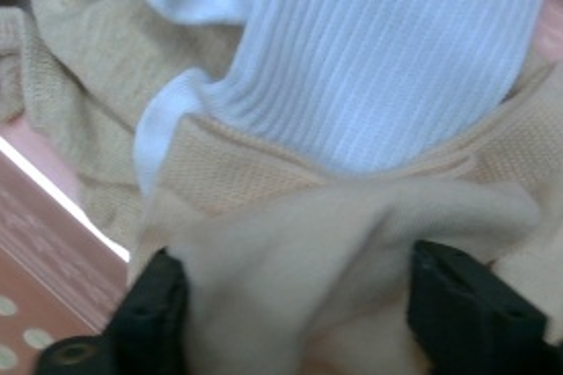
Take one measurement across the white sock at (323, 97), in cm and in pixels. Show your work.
Physical size ~ 8.7 cm
Opposite edges: (154, 97), (504, 97)
Size in the image = 504 - 154 = 350 px
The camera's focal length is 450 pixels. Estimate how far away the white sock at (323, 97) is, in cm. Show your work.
Distance from the camera = focal length * physical size / size in the image = 450 * 8.7 / 350 = 11.2 cm
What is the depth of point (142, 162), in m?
0.116
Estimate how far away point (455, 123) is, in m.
0.111
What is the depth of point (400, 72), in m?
0.111
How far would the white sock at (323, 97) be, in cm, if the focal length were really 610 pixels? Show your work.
Distance from the camera = focal length * physical size / size in the image = 610 * 8.7 / 350 = 15.2 cm
